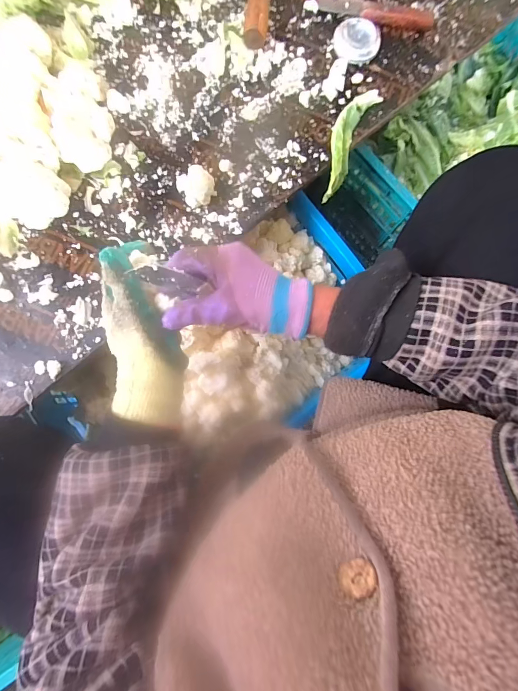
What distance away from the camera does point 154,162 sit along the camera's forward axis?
0.49 m

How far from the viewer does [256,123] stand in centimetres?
49.9

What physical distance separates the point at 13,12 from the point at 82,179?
203 mm

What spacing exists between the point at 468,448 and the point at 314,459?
93 mm

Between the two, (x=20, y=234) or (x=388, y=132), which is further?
(x=388, y=132)

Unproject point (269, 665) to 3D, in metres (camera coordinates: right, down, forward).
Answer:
(0.004, 0.133, 0.151)

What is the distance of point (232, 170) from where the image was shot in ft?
1.59

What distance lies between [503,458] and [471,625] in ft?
0.24

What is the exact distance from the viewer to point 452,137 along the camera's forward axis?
28.99 inches

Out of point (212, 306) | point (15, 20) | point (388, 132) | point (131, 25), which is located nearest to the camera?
point (212, 306)

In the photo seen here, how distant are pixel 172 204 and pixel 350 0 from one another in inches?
15.99

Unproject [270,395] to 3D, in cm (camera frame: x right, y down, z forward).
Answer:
(1.6, 7.2, 52.7)

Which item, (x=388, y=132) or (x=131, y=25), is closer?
(x=131, y=25)

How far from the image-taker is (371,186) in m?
0.66

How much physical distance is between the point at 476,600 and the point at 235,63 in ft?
2.07

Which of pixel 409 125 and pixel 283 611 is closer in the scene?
pixel 283 611

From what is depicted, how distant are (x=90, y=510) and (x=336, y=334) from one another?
0.833 feet

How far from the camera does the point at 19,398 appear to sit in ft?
1.47

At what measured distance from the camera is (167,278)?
32.1cm

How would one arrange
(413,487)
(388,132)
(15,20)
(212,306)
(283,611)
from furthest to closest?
1. (388,132)
2. (15,20)
3. (212,306)
4. (413,487)
5. (283,611)

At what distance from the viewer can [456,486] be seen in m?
0.20

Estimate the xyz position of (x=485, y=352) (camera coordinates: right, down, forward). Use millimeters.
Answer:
(184, 5, 291)

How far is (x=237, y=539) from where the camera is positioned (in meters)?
0.21
